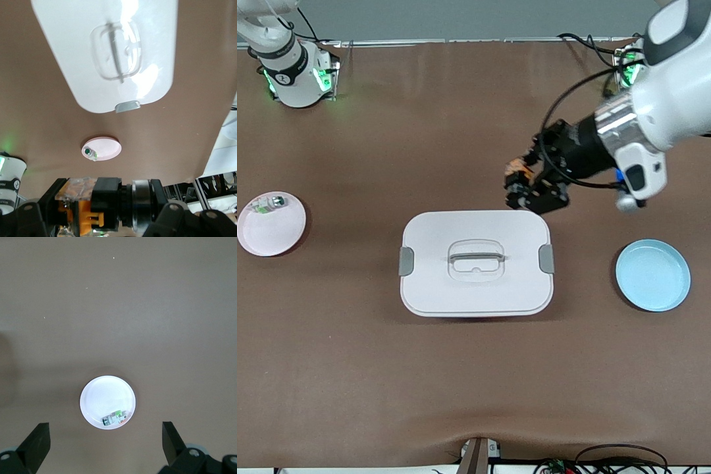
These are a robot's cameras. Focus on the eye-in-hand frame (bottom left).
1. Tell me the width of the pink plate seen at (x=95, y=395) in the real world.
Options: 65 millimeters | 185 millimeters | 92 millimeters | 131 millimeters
185 millimeters
